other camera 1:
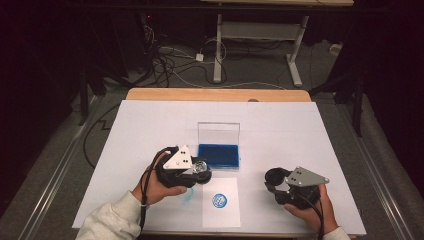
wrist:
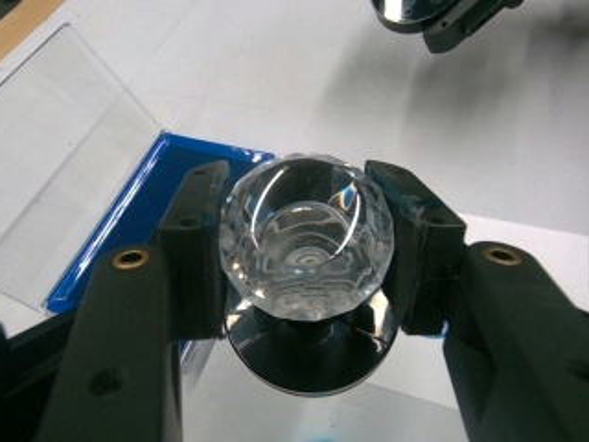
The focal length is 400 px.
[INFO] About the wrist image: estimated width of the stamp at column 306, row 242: 3.6 cm.
